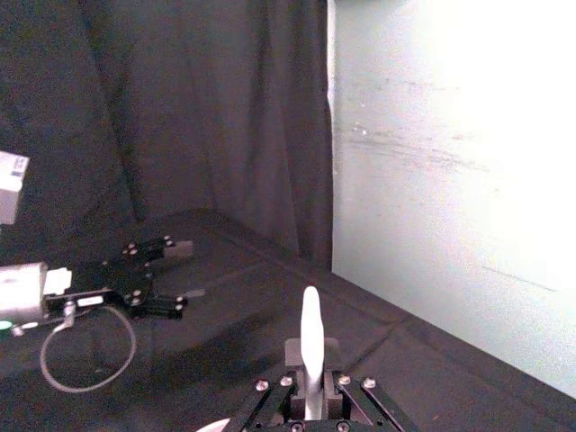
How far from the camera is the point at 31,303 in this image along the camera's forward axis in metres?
0.324

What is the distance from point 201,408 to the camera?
0.377m

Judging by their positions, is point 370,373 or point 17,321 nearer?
point 17,321

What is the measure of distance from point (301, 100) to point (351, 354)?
0.572 meters

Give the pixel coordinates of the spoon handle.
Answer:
[310, 346]

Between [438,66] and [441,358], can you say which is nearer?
[441,358]

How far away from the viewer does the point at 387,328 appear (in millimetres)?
469

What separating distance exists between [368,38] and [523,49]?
0.288m

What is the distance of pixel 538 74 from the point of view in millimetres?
531

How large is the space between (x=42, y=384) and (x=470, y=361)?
19.68 inches

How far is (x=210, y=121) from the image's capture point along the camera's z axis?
30.42 inches

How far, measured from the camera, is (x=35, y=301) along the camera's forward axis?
32.5 centimetres

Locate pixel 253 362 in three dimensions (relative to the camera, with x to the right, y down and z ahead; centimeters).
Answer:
(-4.2, 17.8, 43.0)

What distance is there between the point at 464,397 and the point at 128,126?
705 mm

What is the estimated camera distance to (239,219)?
88.1 centimetres

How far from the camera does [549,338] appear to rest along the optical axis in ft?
2.091

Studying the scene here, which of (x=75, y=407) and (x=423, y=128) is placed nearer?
(x=75, y=407)

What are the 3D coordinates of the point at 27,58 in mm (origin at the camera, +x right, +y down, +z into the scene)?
(-436, -264, 588)
